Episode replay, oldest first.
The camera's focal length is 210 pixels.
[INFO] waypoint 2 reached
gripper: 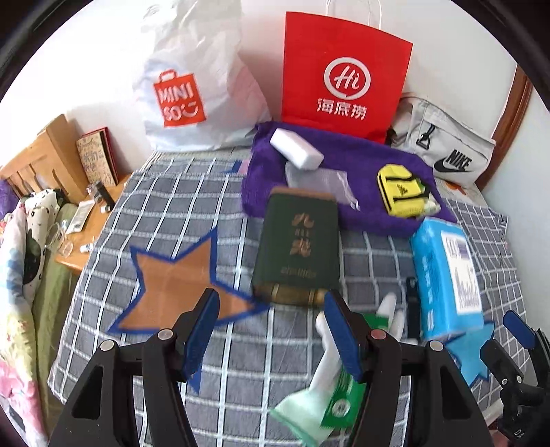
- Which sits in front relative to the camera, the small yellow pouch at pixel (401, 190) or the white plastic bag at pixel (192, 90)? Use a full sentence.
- Between the white plastic bag at pixel (192, 90) and the small yellow pouch at pixel (401, 190), the nearer to the camera turns out to be the white plastic bag.
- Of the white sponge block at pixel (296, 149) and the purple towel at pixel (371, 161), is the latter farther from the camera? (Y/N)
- Y.
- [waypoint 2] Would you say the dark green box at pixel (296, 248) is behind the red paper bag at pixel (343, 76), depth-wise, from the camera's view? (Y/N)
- N.
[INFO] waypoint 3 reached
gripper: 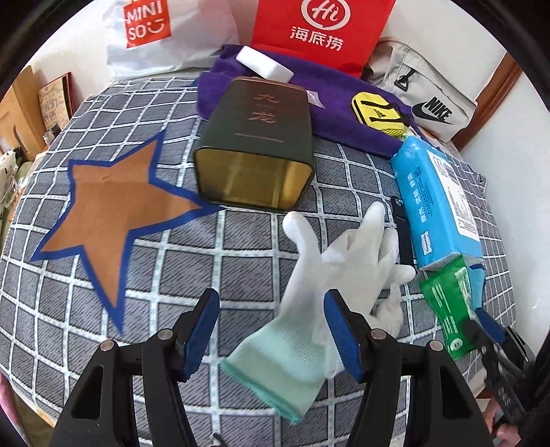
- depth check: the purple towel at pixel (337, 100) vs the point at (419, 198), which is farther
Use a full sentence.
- Measured from the camera, the farther of the purple towel at pixel (337, 100) and the point at (419, 198) is the purple towel at pixel (337, 100).
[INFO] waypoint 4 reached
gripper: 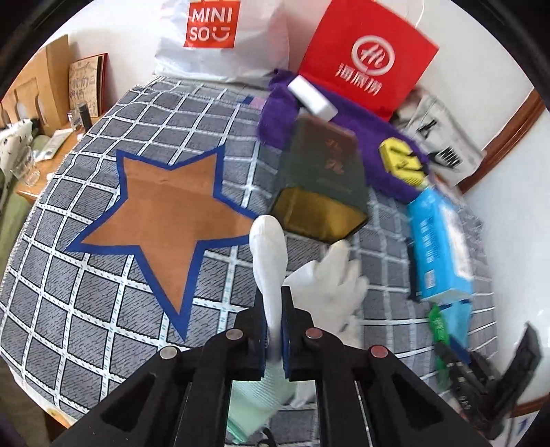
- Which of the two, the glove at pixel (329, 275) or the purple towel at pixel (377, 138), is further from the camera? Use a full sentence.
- In this photo, of the glove at pixel (329, 275) and the purple towel at pixel (377, 138), the more distant one is the purple towel.
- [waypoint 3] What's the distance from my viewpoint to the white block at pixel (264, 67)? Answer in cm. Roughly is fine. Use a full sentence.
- The range from the camera to the white block at pixel (264, 67) is 22 centimetres.
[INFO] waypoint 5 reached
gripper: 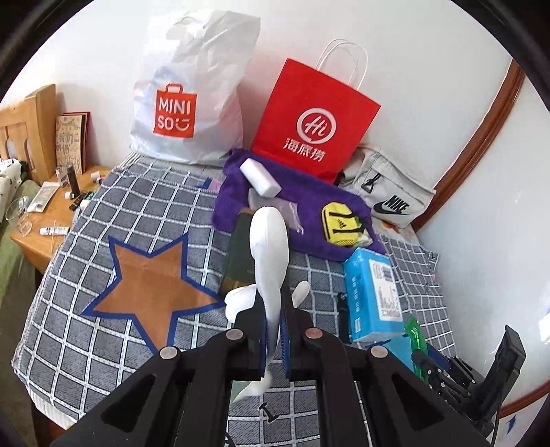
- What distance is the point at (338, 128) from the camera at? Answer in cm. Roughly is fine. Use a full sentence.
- From the viewpoint of this photo, the point at (338, 128) is 40 centimetres away.
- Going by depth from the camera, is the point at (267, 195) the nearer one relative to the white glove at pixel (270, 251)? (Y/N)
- N.
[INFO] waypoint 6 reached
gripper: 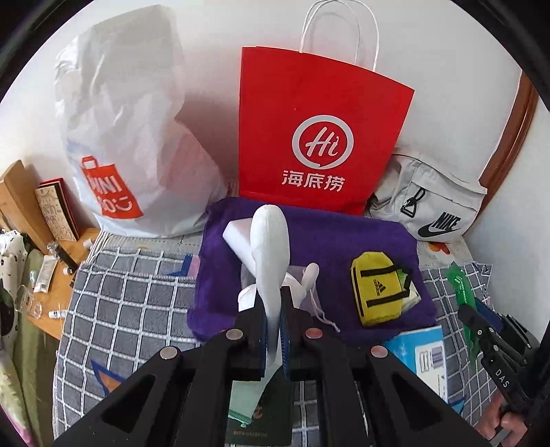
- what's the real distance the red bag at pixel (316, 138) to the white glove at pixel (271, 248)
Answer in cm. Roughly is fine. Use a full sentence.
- Measured in 3D, the distance from the red bag at pixel (316, 138) to the white glove at pixel (271, 248) is 22 centimetres.
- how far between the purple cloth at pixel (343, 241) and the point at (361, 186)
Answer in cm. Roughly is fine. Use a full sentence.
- In the real scene, the purple cloth at pixel (343, 241) and the point at (361, 186) are separated by 10 centimetres, point to point.
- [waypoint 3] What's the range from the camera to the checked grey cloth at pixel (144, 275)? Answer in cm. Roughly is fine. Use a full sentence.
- Along the camera's viewing axis, the checked grey cloth at pixel (144, 275) is 13 centimetres out.
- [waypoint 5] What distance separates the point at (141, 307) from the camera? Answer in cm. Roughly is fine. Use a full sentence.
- From where the picture was taken, the point at (141, 307) is about 22 centimetres away.
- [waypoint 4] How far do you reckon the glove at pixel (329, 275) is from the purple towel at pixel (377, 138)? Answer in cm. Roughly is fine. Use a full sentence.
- Taking depth into account, the glove at pixel (329, 275) and the purple towel at pixel (377, 138) are 36 centimetres apart.
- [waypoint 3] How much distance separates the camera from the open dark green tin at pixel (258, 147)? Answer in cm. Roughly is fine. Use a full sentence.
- Seen from the camera, the open dark green tin at pixel (258, 147) lies at a depth of 12 centimetres.
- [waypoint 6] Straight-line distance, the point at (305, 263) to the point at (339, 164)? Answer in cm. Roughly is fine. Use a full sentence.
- Measured point to point, the point at (305, 263) and the point at (339, 164) are 16 centimetres apart.
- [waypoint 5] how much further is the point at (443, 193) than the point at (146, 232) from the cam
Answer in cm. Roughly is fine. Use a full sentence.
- Along the optical axis, the point at (443, 193) is offset behind the point at (146, 232) by 33 centimetres.
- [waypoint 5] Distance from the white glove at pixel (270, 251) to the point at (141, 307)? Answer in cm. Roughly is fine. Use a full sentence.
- Measured in 3D, the distance from the point at (141, 307) to the white glove at pixel (270, 251) is 22 centimetres.
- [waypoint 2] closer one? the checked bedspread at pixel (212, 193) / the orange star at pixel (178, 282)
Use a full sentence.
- Of the two, the checked bedspread at pixel (212, 193) and the orange star at pixel (178, 282), the one nearest the camera is the orange star.
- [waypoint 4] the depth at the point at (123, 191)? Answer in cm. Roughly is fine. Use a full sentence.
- The z-distance from the camera to the point at (123, 191) is 16 centimetres.
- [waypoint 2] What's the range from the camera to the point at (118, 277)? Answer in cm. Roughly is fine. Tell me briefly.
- The depth of the point at (118, 277) is 22 centimetres.
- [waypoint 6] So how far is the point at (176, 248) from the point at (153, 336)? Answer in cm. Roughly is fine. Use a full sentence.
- From the point at (176, 248) to the point at (153, 336) it is 14 centimetres.
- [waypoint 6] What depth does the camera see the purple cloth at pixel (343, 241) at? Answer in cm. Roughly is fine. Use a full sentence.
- From the look of it, the purple cloth at pixel (343, 241) is 35 centimetres from the camera.
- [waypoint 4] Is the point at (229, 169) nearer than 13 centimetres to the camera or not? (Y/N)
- N.
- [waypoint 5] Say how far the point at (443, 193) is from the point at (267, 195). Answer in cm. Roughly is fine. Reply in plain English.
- Straight-line distance, the point at (443, 193) to the point at (267, 195): 73 centimetres.
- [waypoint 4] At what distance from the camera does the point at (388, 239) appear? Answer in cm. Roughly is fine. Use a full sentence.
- Measured from the camera, the point at (388, 239) is 24 centimetres away.
